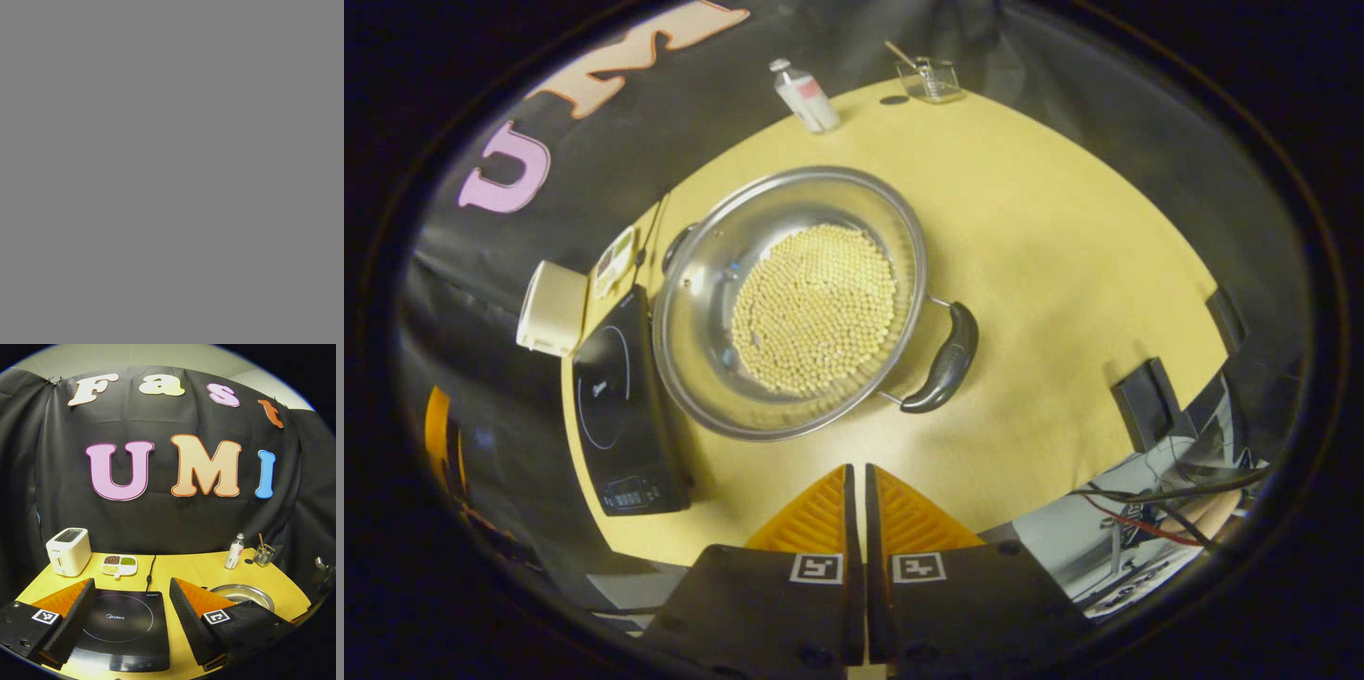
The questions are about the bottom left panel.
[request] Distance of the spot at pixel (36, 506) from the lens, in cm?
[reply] 54.2 centimeters.
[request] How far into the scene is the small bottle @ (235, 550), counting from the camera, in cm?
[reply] 59.0 centimeters.
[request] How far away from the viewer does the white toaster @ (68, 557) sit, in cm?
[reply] 40.8 centimeters.
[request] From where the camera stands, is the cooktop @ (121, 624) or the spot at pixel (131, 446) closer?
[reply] The cooktop @ (121, 624).
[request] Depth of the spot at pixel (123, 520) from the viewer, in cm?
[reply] 64.1 centimeters.
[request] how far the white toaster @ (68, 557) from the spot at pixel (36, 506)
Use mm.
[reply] 419 millimeters.
